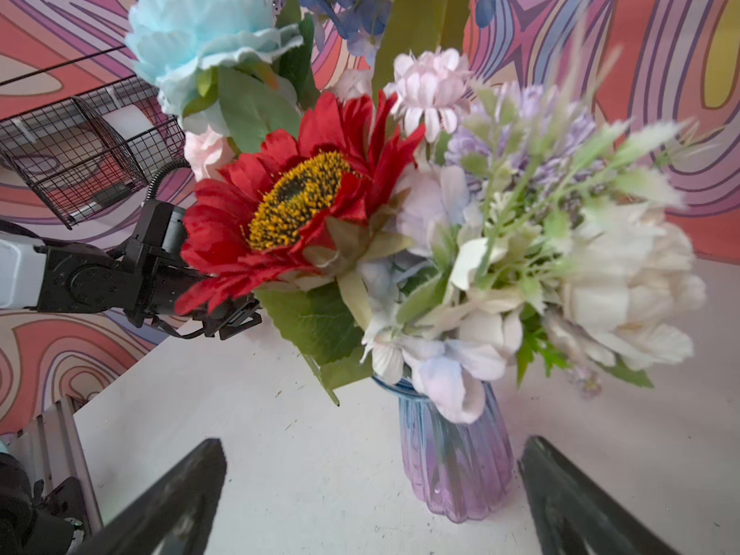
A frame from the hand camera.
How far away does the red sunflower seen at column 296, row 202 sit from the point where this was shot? 106 millimetres
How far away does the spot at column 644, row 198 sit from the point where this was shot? 88 millimetres
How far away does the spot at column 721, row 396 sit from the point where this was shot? 308 millimetres
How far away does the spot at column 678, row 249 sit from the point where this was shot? 93 millimetres
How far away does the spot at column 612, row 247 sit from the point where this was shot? 88 millimetres
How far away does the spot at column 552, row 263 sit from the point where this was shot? 94 millimetres
